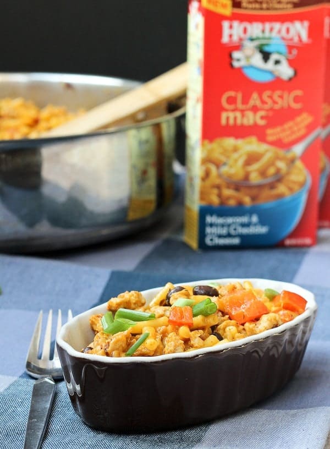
For the red bell pepper piece at column 243, row 306, the width is 2.8cm.
The distance separating the mac and cheese serving at column 189, row 318 and the red bell pepper piece at column 243, row 306 is roughly 4.4cm.
